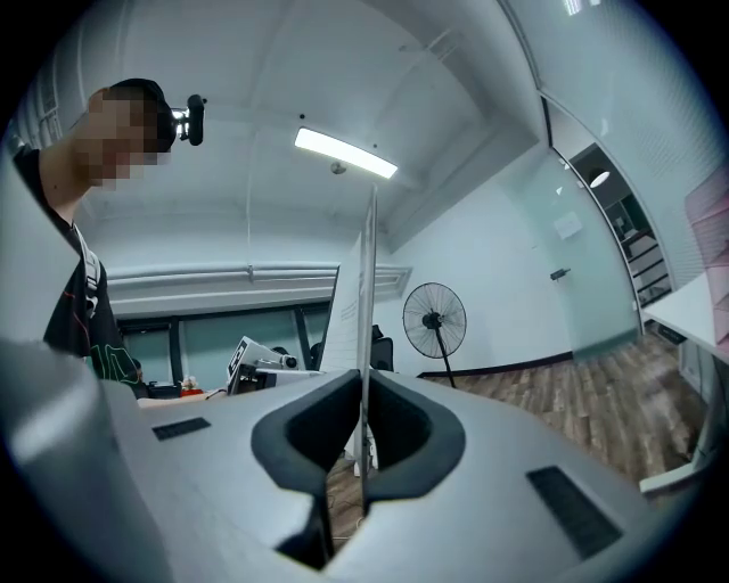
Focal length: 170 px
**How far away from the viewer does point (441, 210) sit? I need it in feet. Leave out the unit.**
8.2

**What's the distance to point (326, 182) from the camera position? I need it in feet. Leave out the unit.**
7.7

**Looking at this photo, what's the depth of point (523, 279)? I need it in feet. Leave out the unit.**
5.3

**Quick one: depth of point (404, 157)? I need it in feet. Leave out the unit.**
7.5

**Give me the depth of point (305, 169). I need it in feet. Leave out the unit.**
6.7

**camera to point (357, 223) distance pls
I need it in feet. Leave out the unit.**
10.5

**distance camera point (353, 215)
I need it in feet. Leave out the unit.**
10.4

